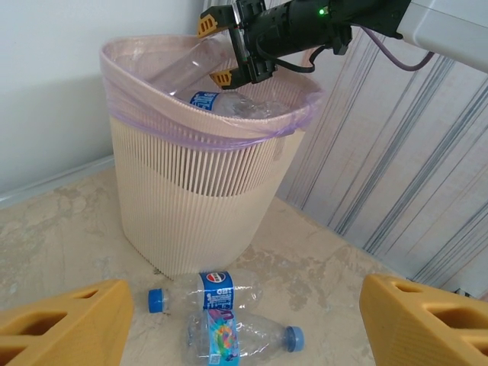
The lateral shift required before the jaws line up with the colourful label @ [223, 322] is 2.5 cm to the left.
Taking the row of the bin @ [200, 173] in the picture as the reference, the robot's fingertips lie below it.
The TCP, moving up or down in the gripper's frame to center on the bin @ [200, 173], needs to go 6.0 cm down.
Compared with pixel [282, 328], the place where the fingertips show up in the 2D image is higher.
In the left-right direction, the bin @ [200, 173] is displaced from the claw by 4.5 cm to the left.
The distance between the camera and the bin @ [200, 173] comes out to 31.8 cm.
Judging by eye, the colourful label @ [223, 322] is 37.9 cm from the camera.
